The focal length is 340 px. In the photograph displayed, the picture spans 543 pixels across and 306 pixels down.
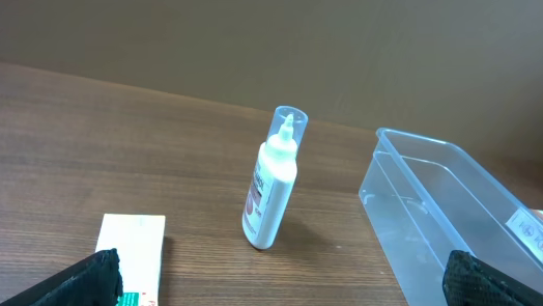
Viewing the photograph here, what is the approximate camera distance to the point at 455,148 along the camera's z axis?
0.45m

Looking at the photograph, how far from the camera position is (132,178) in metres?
0.38

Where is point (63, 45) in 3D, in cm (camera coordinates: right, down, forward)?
(-31.9, -16.6, 52.4)

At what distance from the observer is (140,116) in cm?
49.4

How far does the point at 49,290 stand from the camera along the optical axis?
0.234 ft

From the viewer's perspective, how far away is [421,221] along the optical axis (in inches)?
12.34

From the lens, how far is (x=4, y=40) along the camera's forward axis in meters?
0.51

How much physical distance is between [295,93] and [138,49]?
27.2 cm

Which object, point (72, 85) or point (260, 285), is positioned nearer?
point (260, 285)

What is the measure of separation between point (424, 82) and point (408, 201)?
37.3cm

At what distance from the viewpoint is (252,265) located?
0.32m

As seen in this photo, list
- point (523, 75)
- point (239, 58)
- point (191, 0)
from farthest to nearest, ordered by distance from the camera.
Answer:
point (523, 75) → point (239, 58) → point (191, 0)

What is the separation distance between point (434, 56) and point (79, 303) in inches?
25.83

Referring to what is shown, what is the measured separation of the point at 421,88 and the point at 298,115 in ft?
1.45

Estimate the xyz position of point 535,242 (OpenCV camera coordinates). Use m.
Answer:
(0.265, 0.090, 0.325)

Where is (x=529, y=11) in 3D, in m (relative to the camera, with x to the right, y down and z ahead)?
(0.457, -0.250, 0.567)

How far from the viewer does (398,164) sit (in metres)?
0.36

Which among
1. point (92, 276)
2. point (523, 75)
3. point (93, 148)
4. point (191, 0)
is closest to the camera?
point (92, 276)

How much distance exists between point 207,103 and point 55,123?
23.3 centimetres

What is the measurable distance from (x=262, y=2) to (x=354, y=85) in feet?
0.72

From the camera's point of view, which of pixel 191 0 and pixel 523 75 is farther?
pixel 523 75

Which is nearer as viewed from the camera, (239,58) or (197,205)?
(197,205)

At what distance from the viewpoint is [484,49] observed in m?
0.60
